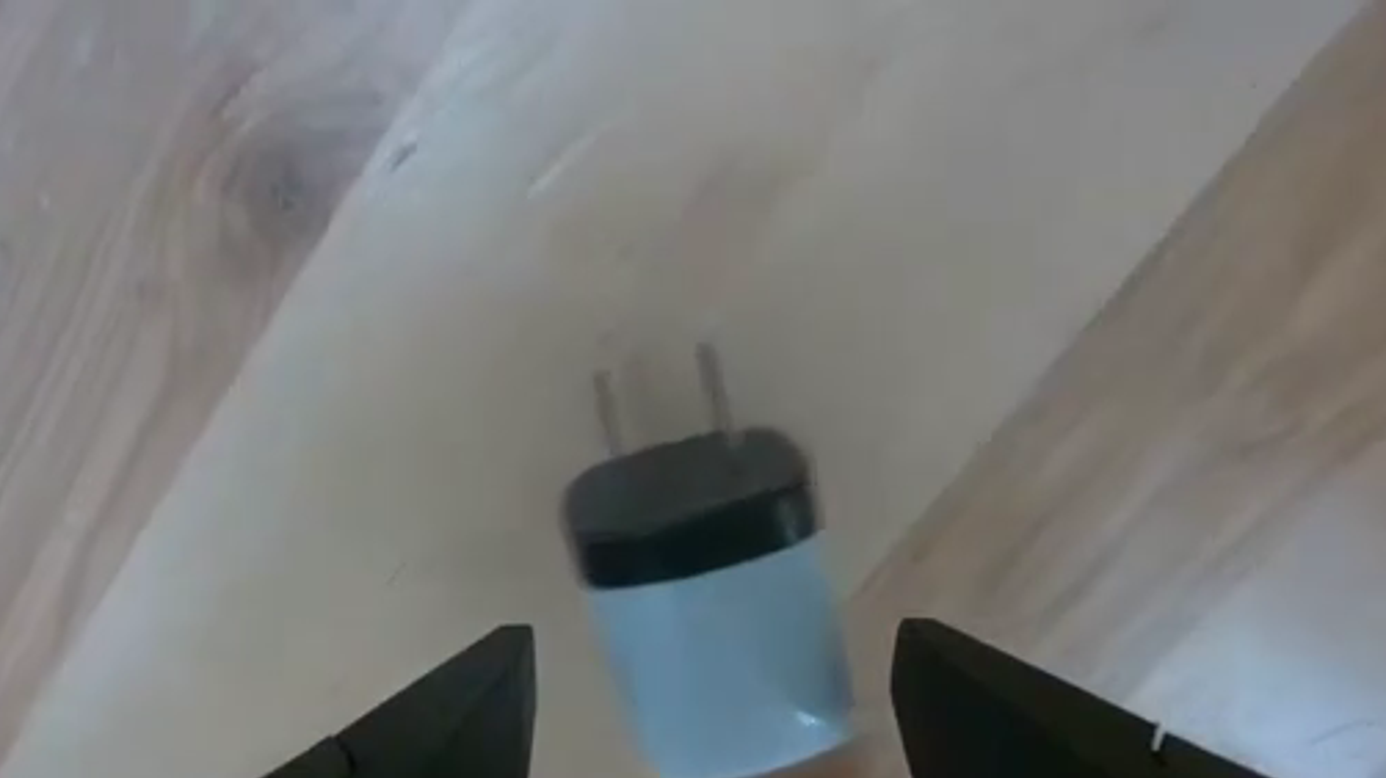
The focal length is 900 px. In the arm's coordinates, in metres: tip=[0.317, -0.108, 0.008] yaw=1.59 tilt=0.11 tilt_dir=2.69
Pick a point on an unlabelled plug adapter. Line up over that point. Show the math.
Unlabelled plug adapter: pixel (688, 511)
Where the gripper would land: (726, 661)
Offset right in the picture ≈ -0.006 m
Offset up in the picture ≈ 0.021 m
Picture right, in the arm's axes = (cos(yaw), sin(yaw)) = (cos(1.59), sin(1.59)) = (-0.019, 1.000)
Picture up, in the arm's axes = (-sin(yaw), cos(yaw)) = (-1.000, -0.019)
Move = offset right * picture right + offset up * picture up = -0.006 * (-0.019, 1.000) + 0.021 * (-1.000, -0.019) = (-0.021, -0.006) m
New position = tip + move = (0.317, -0.108) + (-0.021, -0.006) = (0.296, -0.114) m
Distance to move = sqrt((-0.021)^2 + (-0.006)^2) = 0.022 m
Lined up before moving (within 0.02 m)? 0.022 >= 0.02, so no
